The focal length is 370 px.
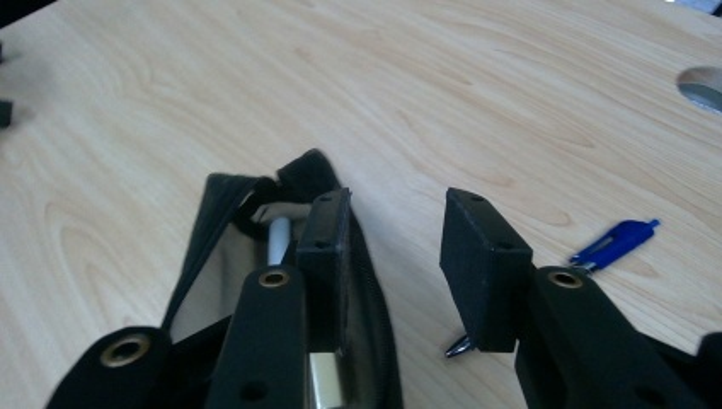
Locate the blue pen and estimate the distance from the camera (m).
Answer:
[615, 241], 0.208 m

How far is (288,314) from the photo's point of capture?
6.2 cm

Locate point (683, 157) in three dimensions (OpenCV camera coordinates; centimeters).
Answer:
(21.4, -3.1, 24.2)

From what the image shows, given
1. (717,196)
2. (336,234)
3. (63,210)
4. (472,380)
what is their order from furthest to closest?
(63,210) > (717,196) > (472,380) > (336,234)

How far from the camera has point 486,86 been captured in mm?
287

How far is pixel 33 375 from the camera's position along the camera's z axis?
20.4cm

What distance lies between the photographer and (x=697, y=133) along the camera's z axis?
0.251m

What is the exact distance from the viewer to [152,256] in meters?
0.235

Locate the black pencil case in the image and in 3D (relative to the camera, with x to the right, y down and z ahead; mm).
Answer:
(256, 282), at (-20, 15, 70)

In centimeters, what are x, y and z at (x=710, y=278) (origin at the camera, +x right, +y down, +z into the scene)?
(19.4, 4.0, 20.3)

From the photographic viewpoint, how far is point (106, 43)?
350 mm

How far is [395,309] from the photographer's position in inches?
8.12

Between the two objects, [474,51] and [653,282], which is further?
[474,51]

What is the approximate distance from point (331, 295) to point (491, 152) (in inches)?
8.26

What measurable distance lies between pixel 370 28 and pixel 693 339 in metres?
0.315

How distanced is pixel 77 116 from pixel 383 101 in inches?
9.97

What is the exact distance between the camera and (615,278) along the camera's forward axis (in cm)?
20.6

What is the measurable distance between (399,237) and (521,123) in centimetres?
12.8

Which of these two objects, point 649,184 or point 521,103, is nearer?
point 649,184
